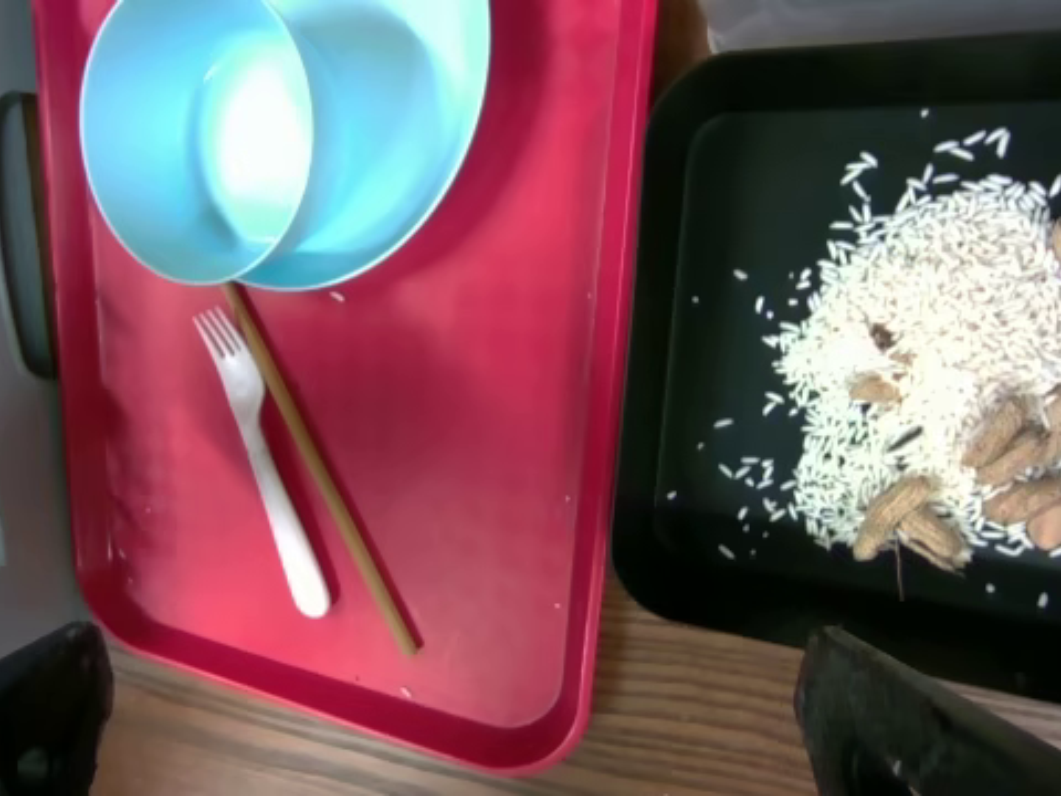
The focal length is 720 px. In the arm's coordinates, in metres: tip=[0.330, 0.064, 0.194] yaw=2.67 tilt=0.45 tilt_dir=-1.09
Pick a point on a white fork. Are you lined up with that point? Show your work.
White fork: pixel (266, 474)
Where the gripper would land: (633, 418)
Offset right in the picture ≈ -0.178 m
Offset up in the picture ≈ -0.048 m
Picture right, in the arm's axes = (cos(yaw), sin(yaw)) = (cos(2.67), sin(2.67)) = (-0.891, 0.454)
Picture up, in the arm's axes = (-sin(yaw), cos(yaw)) = (-0.454, -0.891)
Move = offset right × picture right + offset up × picture up = -0.178 × (-0.891, 0.454) + (-0.048) × (-0.454, -0.891) = (0.180, -0.038) m
New position = tip + move = (0.330, 0.064) + (0.180, -0.038) = (0.510, 0.026) m
Distance to move = √(0.180² + (-0.038)²) = 0.184 m
Lined up (within 0.02 m)? 0.184 ≥ 0.02, so no
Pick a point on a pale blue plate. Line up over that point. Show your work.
Pale blue plate: pixel (405, 120)
Where the gripper would land: (633, 418)
Offset right in the picture ≈ -0.101 m
Offset up in the picture ≈ 0.111 m
Picture right, in the arm's axes = (cos(yaw), sin(yaw)) = (cos(2.67), sin(2.67)) = (-0.891, 0.454)
Picture up, in the arm's axes = (-sin(yaw), cos(yaw)) = (-0.454, -0.891)
Move = offset right × picture right + offset up × picture up = -0.101 × (-0.891, 0.454) + 0.111 × (-0.454, -0.891) = (0.040, -0.145) m
New position = tip + move = (0.330, 0.064) + (0.040, -0.145) = (0.370, -0.081) m
Distance to move = √(0.040² + (-0.145)²) = 0.150 m
Already lined up (within 0.02 m)? 0.150 ≥ 0.02, so no
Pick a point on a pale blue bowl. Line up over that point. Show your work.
Pale blue bowl: pixel (206, 120)
Where the gripper would land: (633, 418)
Offset right in the picture ≈ -0.204 m
Offset up in the picture ≈ 0.119 m
Picture right, in the arm's axes = (cos(yaw), sin(yaw)) = (cos(2.67), sin(2.67)) = (-0.891, 0.454)
Picture up, in the arm's axes = (-sin(yaw), cos(yaw)) = (-0.454, -0.891)
Move = offset right × picture right + offset up × picture up = -0.204 × (-0.891, 0.454) + 0.119 × (-0.454, -0.891) = (0.128, -0.199) m
New position = tip + move = (0.330, 0.064) + (0.128, -0.199) = (0.458, -0.135) m
Distance to move = √(0.128² + (-0.199)²) = 0.237 m
Already lined up (within 0.02 m)? 0.237 ≥ 0.02, so no
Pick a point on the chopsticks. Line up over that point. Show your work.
Chopsticks: pixel (332, 498)
Where the gripper would land: (633, 418)
Offset right in the picture ≈ -0.143 m
Offset up in the picture ≈ -0.057 m
Picture right, in the arm's axes = (cos(yaw), sin(yaw)) = (cos(2.67), sin(2.67)) = (-0.891, 0.454)
Picture up, in the arm's axes = (-sin(yaw), cos(yaw)) = (-0.454, -0.891)
Move = offset right × picture right + offset up × picture up = -0.143 × (-0.891, 0.454) + (-0.057) × (-0.454, -0.891) = (0.153, -0.014) m
New position = tip + move = (0.330, 0.064) + (0.153, -0.014) = (0.483, 0.050) m
Distance to move = √(0.153² + (-0.014)²) = 0.154 m
Already lined up (within 0.02 m)? 0.154 ≥ 0.02, so no
